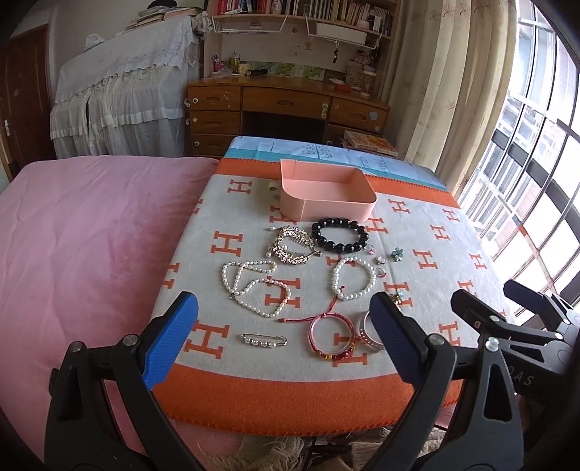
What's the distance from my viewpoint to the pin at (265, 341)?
about 239 millimetres
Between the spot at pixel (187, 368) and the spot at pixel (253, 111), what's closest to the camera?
the spot at pixel (187, 368)
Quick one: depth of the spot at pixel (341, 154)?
about 608 millimetres
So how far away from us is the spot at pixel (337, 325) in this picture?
about 263 millimetres
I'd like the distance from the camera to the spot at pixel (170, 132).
about 1188 millimetres
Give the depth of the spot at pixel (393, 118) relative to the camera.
about 1067 millimetres
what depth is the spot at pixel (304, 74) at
about 1409 millimetres
